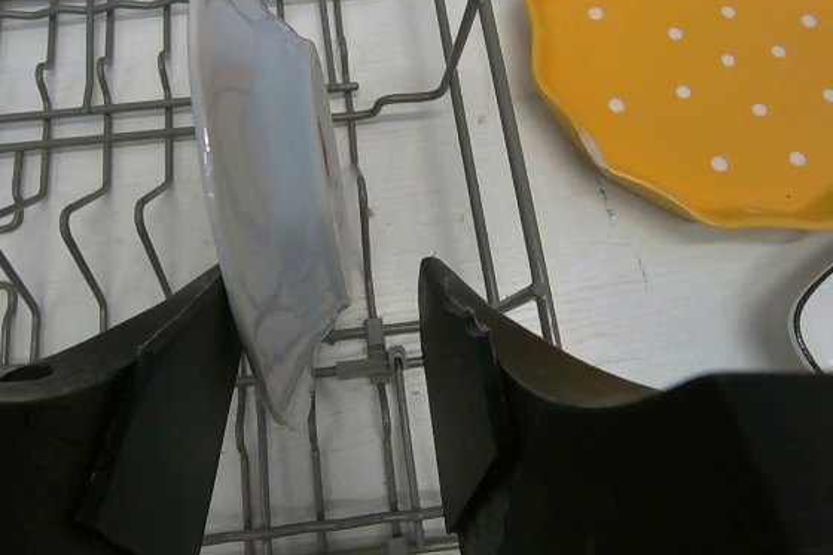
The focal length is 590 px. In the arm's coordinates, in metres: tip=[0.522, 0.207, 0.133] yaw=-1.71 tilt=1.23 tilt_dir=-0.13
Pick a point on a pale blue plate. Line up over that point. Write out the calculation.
Pale blue plate: at (265, 200)
Where the gripper would land: (348, 329)
Offset right in the image ≈ -0.012 m
Offset up in the image ≈ 0.009 m
Image right, in the arm's axes = (cos(yaw), sin(yaw)) = (cos(-1.71), sin(-1.71)) = (-0.139, -0.990)
Image up, in the arm's axes = (-sin(yaw), cos(yaw)) = (0.990, -0.139)
Move = offset right × image right + offset up × image up = -0.012 × (-0.139, -0.990) + 0.009 × (0.990, -0.139) = (0.011, 0.011) m
Goal = tip + move = (0.522, 0.207) + (0.011, 0.011) = (0.533, 0.218) m
Distance to move = √(0.011² + 0.011²) = 0.016 m
Lined up already (within 0.02 m)? 0.016 < 0.02, so yes
